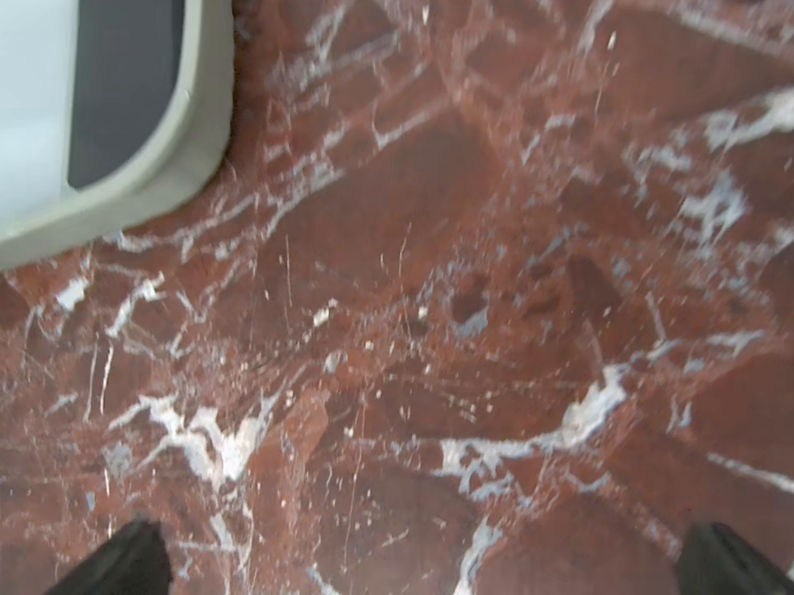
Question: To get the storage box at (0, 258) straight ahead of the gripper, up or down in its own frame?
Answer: Down.

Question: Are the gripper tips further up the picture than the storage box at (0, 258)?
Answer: No.

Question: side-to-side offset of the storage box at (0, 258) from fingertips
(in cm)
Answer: 22.7 centimetres left.

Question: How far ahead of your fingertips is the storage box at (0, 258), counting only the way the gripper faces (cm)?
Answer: Roughly 18.8 centimetres.

